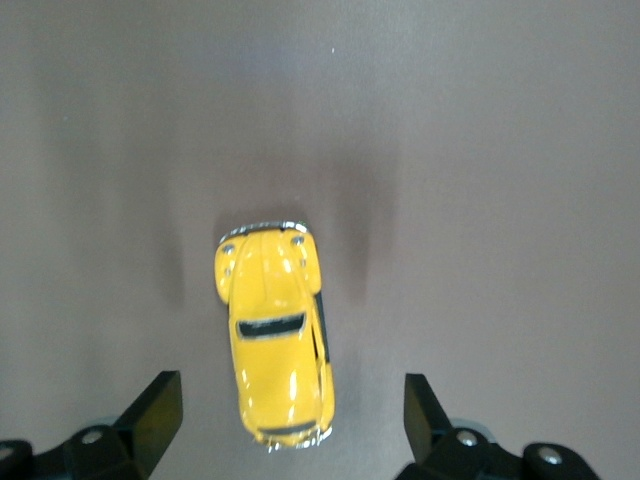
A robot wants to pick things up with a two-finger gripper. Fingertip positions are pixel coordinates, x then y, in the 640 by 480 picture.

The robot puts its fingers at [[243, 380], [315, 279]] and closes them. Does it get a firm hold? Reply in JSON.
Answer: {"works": false, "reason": "too_narrow"}

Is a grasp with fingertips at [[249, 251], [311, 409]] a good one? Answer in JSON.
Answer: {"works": false, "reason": "too_narrow"}

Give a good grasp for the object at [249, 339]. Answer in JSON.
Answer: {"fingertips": [[214, 339], [342, 322]]}

